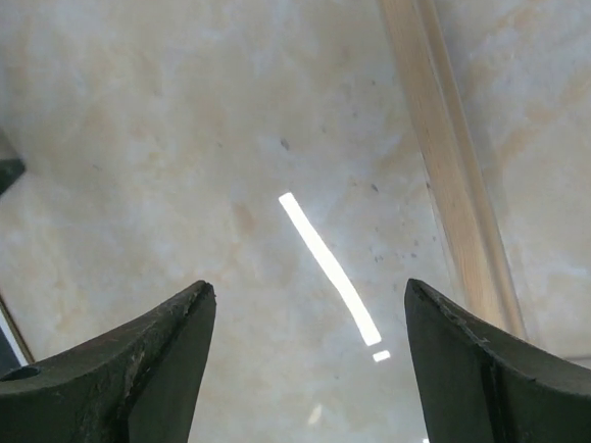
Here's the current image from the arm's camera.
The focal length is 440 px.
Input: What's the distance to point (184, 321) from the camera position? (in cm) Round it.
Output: 12 cm.
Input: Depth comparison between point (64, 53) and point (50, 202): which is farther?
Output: Point (50, 202).
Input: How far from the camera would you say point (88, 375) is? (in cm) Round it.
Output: 7 cm.
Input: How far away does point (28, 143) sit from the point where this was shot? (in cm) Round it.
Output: 35 cm.
